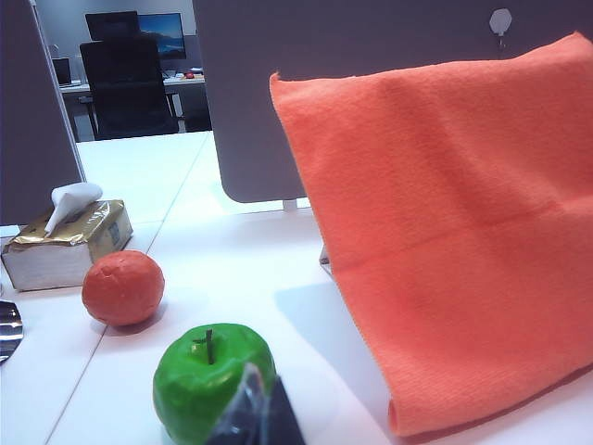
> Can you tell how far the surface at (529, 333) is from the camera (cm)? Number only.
30.5
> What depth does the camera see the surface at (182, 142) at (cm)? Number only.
118.7
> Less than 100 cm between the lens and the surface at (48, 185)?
Yep.
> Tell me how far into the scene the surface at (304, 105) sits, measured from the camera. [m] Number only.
0.291
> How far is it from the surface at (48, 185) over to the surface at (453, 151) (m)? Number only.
0.575
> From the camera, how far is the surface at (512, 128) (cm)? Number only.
31.3
